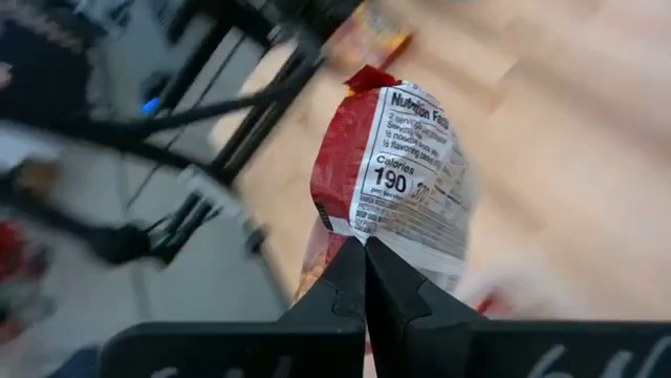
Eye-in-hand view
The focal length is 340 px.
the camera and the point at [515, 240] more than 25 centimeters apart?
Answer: yes
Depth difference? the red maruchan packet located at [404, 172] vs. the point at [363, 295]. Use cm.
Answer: ~3.1 centimeters
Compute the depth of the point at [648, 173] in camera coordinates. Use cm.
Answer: ~32.1 centimeters
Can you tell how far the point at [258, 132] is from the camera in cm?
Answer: ~69.3 centimeters
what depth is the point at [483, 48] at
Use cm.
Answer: ~45.7 centimeters
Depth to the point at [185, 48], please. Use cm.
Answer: ~91.4 centimeters
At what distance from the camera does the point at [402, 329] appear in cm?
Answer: ~6.5 centimeters
